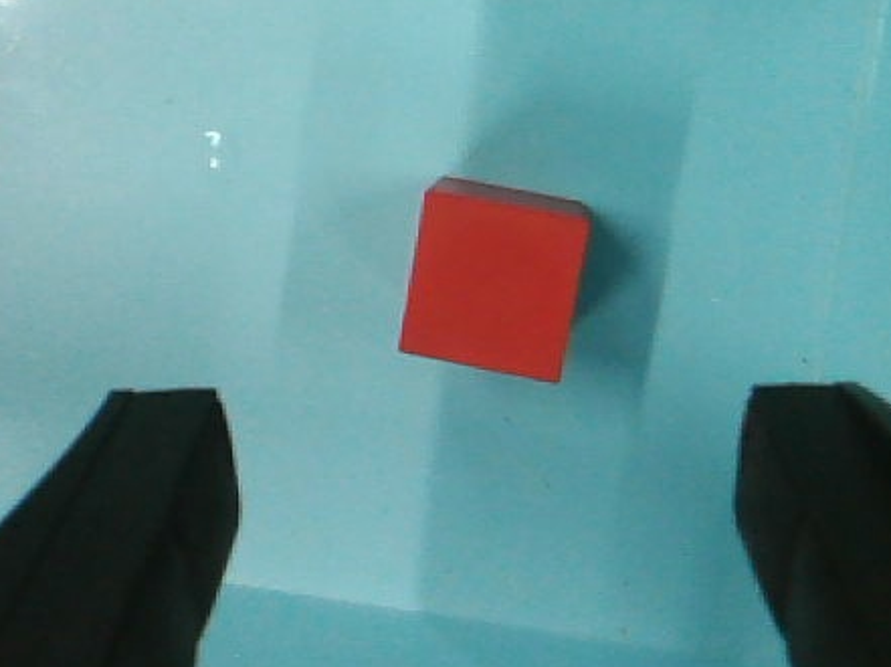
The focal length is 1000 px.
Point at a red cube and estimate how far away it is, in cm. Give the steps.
Location: (498, 251)
Edge pixels: (414, 262), (576, 294)
Size in pixels = sqrt((576 - 414)^2 + (294 - 262)^2) = 165 px
True size: about 3.4 cm
Distance from the camera = focal length * true size / size in pixels = 1000 * 3.4 / 165 = 20.6 cm
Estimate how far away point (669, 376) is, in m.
0.243
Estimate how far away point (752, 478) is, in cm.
10.9
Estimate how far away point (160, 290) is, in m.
0.249
